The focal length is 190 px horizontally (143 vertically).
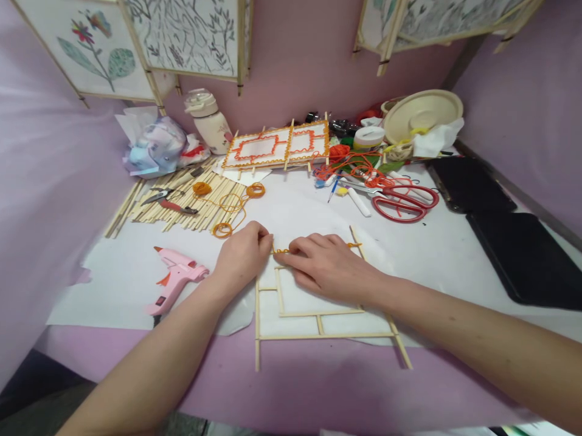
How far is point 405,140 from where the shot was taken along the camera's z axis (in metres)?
0.46

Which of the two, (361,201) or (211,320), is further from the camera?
(361,201)

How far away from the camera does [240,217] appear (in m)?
0.38

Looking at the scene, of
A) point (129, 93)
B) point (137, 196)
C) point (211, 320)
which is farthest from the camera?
point (137, 196)

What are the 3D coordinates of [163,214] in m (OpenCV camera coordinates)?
(-0.284, -0.010, 0.399)

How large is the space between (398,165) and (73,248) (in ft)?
2.22

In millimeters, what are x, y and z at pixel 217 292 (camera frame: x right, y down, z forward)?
(-92, 123, 232)

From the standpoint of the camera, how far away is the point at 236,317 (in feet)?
0.87

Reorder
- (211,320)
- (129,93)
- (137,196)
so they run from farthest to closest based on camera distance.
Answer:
1. (137,196)
2. (129,93)
3. (211,320)

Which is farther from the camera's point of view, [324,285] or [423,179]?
[423,179]

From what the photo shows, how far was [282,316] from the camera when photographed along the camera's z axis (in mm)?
260

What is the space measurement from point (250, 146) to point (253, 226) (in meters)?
0.33

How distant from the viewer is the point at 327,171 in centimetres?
42.5

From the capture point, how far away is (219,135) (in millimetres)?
482

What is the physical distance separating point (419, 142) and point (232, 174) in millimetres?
386

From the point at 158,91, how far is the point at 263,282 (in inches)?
19.24

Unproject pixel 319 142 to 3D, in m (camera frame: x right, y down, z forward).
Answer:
(0.060, -0.223, 0.446)

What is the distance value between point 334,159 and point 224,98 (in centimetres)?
39.6

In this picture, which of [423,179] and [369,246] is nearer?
[369,246]

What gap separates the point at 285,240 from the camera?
1.096 feet

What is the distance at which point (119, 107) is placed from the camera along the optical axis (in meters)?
0.42

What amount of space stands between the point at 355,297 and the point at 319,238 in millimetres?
99

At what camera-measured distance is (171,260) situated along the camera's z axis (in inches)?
11.85
